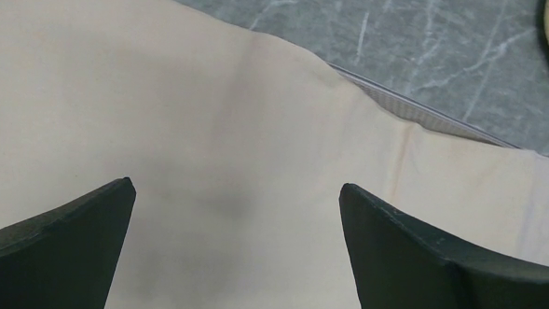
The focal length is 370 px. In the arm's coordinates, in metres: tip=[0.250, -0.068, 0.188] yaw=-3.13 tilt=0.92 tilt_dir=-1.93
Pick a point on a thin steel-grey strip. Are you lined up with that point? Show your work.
Thin steel-grey strip: at (419, 107)
Going straight down, the gripper lands at: (164, 162)
Error right in the picture ≈ 0.304 m
Error up in the picture ≈ 0.052 m
Picture right, in the arm's axes = (cos(yaw), sin(yaw)) = (cos(-3.13), sin(-3.13)) = (-1.000, -0.012)
Picture up, in the arm's axes = (-sin(yaw), cos(yaw)) = (0.012, -1.000)
Move = error right × picture right + error up × picture up = 0.304 × (-1.000, -0.012) + 0.052 × (0.012, -1.000) = (-0.303, -0.056) m
Target = tip + move = (0.250, -0.068) + (-0.303, -0.056) = (-0.053, -0.124) m
Distance to move = √((-0.303)² + (-0.056)²) = 0.308 m
Lined up (within 0.02 m)? 0.308 ≥ 0.02, so no
